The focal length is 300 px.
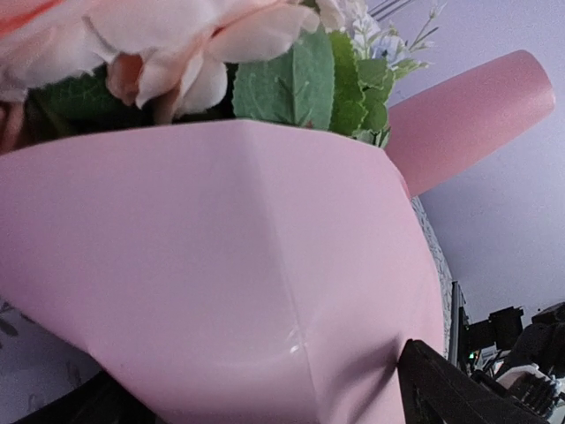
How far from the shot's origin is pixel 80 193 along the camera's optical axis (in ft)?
0.19

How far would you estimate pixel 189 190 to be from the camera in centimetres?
6.3

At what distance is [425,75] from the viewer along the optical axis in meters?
0.65

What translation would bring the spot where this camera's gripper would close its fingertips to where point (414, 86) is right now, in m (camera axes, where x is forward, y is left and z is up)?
(0.578, -0.342, 0.362)

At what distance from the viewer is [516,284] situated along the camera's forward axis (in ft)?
2.07

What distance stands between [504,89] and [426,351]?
32.2cm

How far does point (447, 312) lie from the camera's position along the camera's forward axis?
19.52 inches

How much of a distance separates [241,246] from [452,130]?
32.0 centimetres

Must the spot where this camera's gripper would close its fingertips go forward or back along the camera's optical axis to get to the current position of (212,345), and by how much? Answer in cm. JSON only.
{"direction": "back", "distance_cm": 4.0}

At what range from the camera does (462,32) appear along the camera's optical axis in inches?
22.34

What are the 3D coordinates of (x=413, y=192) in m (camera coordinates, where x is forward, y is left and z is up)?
(0.359, -0.171, 0.020)

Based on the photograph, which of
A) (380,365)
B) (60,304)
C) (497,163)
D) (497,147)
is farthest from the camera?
(497,163)

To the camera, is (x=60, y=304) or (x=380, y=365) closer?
(x=60, y=304)

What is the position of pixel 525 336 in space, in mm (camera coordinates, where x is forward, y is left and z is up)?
(231, -269, -141)

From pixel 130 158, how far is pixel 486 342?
69.0 centimetres

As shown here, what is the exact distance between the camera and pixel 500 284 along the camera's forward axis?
0.66m

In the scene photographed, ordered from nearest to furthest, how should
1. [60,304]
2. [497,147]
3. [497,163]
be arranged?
[60,304]
[497,147]
[497,163]

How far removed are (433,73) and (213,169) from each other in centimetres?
77.2

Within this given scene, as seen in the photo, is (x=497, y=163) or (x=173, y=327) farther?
(x=497, y=163)

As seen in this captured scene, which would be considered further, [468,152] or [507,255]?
[507,255]

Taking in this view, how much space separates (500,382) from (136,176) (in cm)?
31.1

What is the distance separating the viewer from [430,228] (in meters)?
0.65

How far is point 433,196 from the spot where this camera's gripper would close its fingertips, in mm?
743

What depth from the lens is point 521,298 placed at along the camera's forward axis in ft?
2.06

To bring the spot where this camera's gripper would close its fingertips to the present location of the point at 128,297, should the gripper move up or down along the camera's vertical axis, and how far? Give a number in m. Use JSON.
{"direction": "up", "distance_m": 0.034}

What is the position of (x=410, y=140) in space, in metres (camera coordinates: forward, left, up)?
(0.317, -0.150, 0.078)
